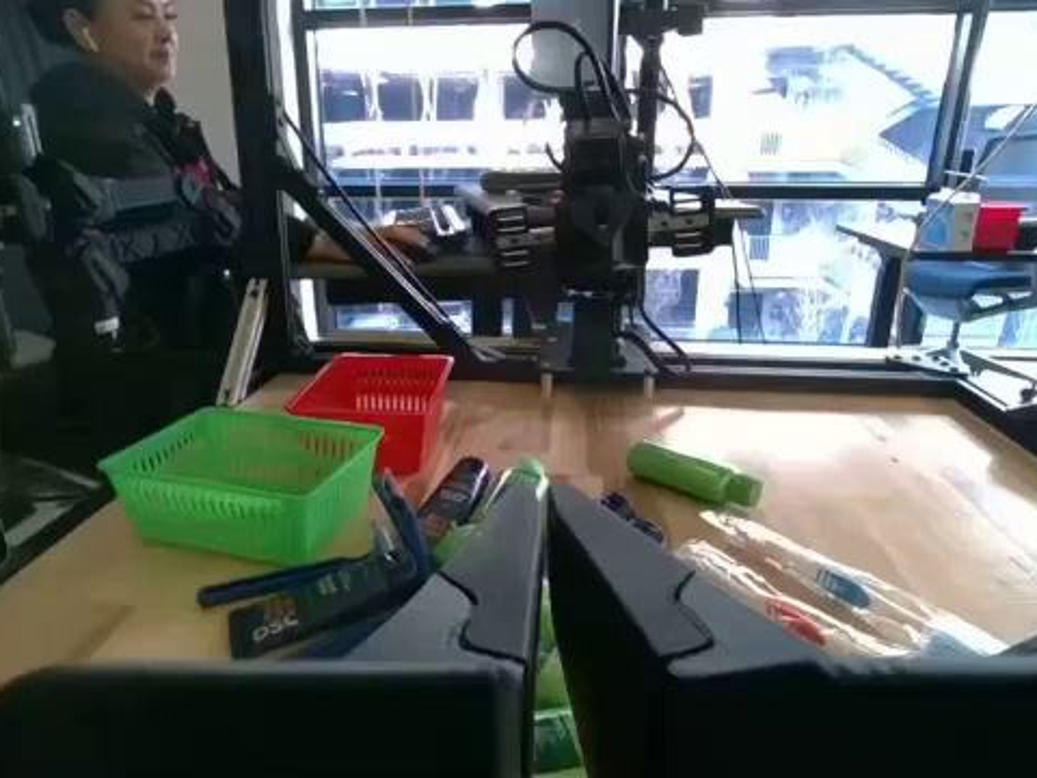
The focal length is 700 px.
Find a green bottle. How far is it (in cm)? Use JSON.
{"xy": [722, 487], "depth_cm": 49.7}
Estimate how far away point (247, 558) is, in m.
0.43
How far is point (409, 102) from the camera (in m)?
3.52
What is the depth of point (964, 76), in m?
3.15
